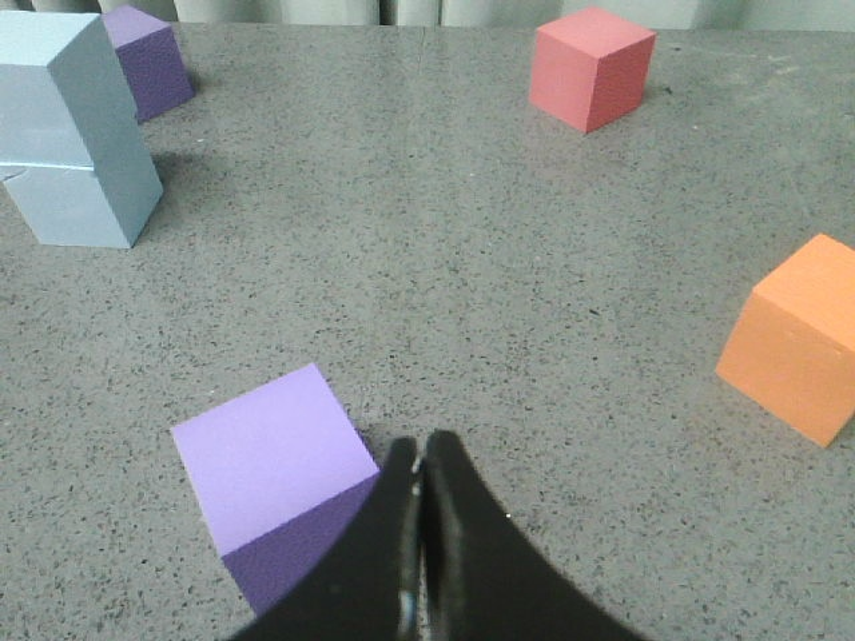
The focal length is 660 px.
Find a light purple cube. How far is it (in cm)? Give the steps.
Position in the image: (281, 466)
Edges: (209, 525), (358, 438)
Span in pixels = √((358 − 209)² + (525 − 438)²) = 173 px
Actual span ≈ 6.0 cm
Depth = focal length × actual span / span in pixels = 660 × 6.0 / 173 = 22.9 cm
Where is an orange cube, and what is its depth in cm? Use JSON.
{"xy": [788, 357], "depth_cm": 30.0}
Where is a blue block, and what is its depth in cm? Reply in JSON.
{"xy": [78, 174], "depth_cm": 37.6}
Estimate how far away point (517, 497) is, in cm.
29.7
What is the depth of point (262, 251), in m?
0.413
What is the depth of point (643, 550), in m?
0.280
